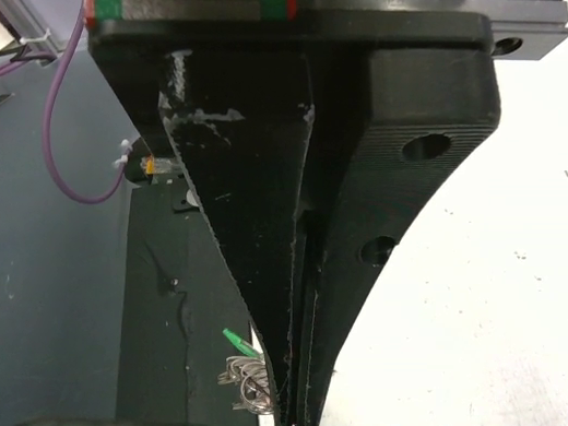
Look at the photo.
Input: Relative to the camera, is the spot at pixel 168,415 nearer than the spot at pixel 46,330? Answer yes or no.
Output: yes
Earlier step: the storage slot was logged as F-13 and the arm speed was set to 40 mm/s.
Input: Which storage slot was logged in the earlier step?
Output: Slot F-13
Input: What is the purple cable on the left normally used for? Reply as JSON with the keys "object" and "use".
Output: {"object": "purple cable", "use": "carrying power or data signals"}
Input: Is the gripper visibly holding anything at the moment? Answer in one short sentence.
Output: No, nothing can be seen held in the gripper.
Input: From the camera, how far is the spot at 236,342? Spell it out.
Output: three hundred eighty-six millimetres
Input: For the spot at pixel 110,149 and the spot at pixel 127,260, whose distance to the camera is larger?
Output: the spot at pixel 110,149
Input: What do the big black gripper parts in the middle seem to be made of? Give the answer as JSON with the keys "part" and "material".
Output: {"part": "black gripper parts", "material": "plastic"}
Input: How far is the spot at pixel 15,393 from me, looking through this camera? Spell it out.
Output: four hundred thirty-three millimetres
